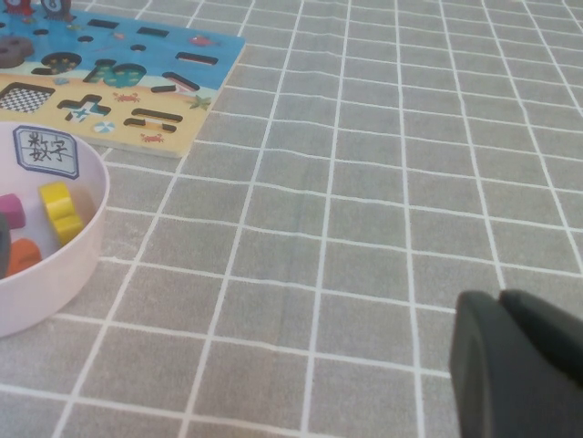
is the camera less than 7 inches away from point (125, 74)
Nope
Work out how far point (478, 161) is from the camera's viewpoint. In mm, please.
About 389 millimeters
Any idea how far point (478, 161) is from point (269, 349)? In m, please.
About 0.218 meters
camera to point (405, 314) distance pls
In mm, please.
About 282 millimeters
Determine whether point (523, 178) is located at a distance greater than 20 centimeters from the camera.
Yep
